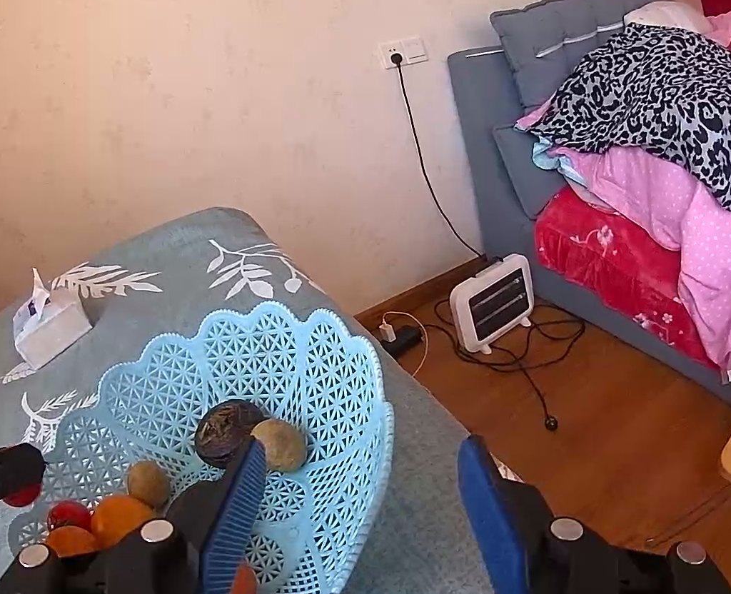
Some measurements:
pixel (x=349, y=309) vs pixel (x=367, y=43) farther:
pixel (x=349, y=309)
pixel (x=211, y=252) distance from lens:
21 in
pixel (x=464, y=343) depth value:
52 in
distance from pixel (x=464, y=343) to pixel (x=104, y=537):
49 in
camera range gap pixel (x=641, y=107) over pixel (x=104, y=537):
30 in
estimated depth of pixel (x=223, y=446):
8 in
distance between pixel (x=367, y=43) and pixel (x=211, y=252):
43 in
